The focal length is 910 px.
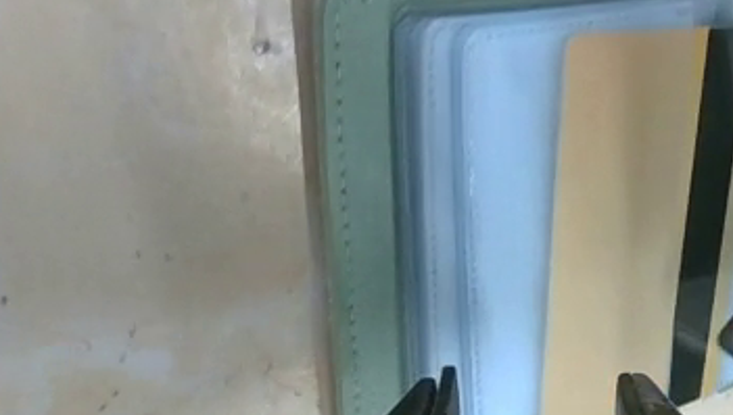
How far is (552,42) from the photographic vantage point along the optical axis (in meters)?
0.155

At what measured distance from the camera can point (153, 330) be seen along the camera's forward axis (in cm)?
14.8

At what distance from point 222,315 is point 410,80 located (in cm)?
4.9

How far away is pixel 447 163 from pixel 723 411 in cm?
12.7

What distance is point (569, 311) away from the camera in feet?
0.579

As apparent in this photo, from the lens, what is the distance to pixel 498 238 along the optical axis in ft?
0.531

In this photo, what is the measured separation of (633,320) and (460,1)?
7.9cm

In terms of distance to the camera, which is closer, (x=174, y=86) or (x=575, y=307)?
(x=174, y=86)

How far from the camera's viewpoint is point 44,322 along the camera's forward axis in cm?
14.0

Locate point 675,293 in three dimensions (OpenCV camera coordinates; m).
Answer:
(0.068, 0.019, 0.190)

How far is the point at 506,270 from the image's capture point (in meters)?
0.166

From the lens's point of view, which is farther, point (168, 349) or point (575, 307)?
point (575, 307)

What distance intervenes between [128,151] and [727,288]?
0.132 meters

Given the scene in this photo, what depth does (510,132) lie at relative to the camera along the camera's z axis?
0.156 m

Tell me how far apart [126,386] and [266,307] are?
0.97 inches

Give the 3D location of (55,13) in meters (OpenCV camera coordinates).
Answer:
(-0.040, -0.025, 0.129)

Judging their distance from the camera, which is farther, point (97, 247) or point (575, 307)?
point (575, 307)

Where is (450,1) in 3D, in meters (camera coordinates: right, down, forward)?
(0.014, -0.034, 0.151)

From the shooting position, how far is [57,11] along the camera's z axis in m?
0.129

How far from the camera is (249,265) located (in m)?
0.152

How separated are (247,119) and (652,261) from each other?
9.0 cm
